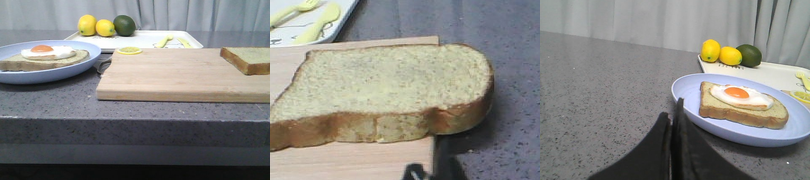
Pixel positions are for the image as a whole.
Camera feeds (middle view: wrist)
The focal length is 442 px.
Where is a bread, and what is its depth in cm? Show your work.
Location: (382, 93)
Opposite edges: (276, 99), (494, 83)
Size in pixels = sqrt((494 - 276)^2 + (99 - 83)^2) = 219 px
Actual size: about 14.2 cm
Depth = focal length * actual size / size in pixels = 442 * 14.2 / 219 = 28.7 cm
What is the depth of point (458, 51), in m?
0.332
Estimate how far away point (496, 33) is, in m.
0.460
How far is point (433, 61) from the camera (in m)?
0.321
